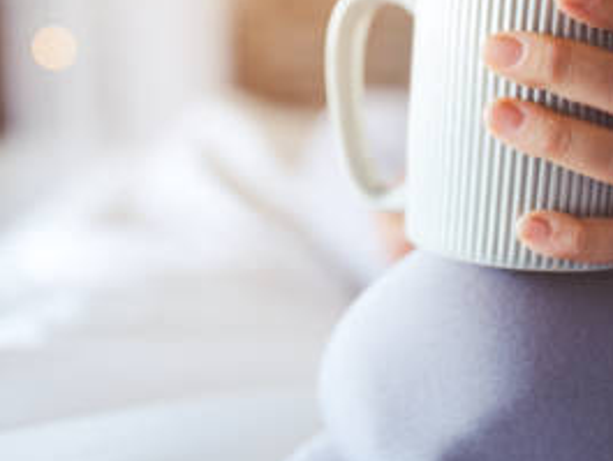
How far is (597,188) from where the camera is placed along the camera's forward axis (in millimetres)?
353

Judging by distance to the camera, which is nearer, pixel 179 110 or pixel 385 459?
pixel 385 459

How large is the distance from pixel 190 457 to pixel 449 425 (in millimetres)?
150

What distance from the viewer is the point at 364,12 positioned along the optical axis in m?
0.41

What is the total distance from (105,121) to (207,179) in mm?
1143

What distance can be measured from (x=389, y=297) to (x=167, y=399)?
186mm

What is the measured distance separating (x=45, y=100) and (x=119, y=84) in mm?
191

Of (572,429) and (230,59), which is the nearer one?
(572,429)

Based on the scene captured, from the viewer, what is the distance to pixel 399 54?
2478mm

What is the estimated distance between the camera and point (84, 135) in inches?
80.7

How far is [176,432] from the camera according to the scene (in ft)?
1.52

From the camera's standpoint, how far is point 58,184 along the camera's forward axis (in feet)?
6.73

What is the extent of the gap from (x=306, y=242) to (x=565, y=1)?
0.62 m

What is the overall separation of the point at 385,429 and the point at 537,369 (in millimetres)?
74

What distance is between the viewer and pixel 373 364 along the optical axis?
404 millimetres

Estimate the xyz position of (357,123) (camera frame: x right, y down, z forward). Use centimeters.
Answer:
(3, -6, 44)

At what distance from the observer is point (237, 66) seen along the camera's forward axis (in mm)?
2544

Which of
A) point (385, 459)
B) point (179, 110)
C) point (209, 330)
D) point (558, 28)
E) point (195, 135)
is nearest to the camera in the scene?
point (558, 28)

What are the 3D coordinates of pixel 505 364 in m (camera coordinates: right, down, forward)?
(0.09, 0.06, 0.37)

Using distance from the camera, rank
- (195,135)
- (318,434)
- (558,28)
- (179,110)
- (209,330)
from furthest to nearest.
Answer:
(179,110) > (195,135) > (209,330) > (318,434) > (558,28)

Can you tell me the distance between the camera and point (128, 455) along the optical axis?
1.44 ft

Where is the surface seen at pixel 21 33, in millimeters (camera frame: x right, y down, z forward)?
(-729, -504, 2029)

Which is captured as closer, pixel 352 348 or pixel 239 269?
pixel 352 348
